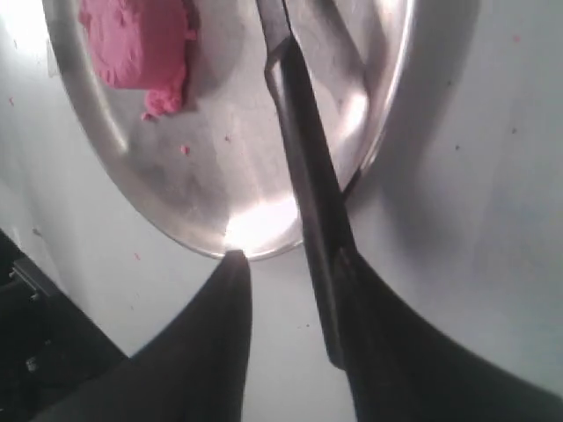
Of the point at column 366, row 71 and the point at column 256, row 193, the one in front from the camera's view is the point at column 366, row 71.
Of the point at column 41, row 68 and the point at column 386, row 256, the one in front from the camera's view is the point at column 386, row 256.
Of the point at column 78, row 327 and the point at column 339, row 149, the one in front from the camera's view is the point at column 339, row 149.
The point at column 354, row 219 appears at a camera distance of 18 cm.
